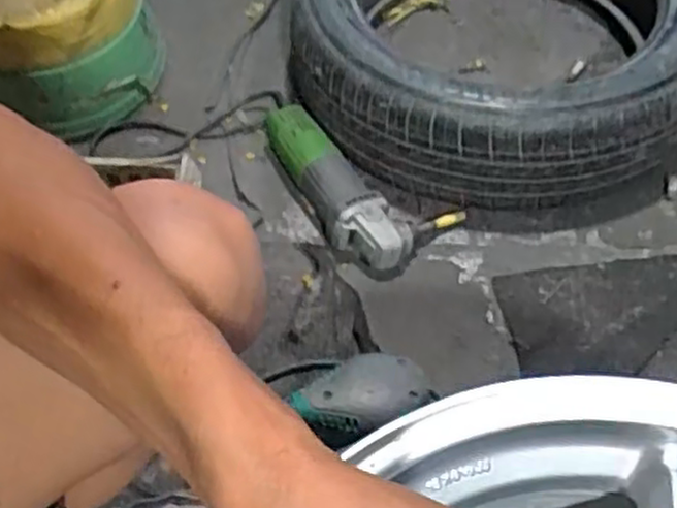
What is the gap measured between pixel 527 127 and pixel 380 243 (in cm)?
19.2

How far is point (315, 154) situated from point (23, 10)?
15.21 inches

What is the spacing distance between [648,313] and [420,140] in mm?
300

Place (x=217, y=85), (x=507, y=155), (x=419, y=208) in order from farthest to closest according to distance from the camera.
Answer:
(x=217, y=85) > (x=419, y=208) > (x=507, y=155)

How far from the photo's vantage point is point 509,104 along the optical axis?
820 millimetres

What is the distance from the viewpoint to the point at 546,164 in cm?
83.7

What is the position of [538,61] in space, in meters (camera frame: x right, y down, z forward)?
(0.281, -0.272, 1.132)

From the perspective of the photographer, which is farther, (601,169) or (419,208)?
(419,208)

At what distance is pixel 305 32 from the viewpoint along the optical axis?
928 mm

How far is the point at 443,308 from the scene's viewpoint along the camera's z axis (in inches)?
33.64

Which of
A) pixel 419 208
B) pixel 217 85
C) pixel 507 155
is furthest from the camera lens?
pixel 217 85

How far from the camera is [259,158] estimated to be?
997 millimetres

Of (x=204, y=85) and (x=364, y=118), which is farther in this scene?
(x=204, y=85)

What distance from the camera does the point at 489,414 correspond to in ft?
1.352

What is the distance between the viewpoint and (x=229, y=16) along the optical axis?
119.8 cm

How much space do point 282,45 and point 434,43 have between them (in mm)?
226

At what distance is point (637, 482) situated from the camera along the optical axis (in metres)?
0.419

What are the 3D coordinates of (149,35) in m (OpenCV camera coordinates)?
(-0.261, -0.300, 1.054)

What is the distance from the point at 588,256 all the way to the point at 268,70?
48.5cm

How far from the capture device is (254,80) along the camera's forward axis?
3.502 ft

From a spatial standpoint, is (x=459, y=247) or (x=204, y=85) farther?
(x=204, y=85)

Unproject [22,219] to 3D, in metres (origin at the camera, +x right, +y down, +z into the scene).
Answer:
(-0.125, -0.014, 0.296)

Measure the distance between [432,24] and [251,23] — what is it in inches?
10.72
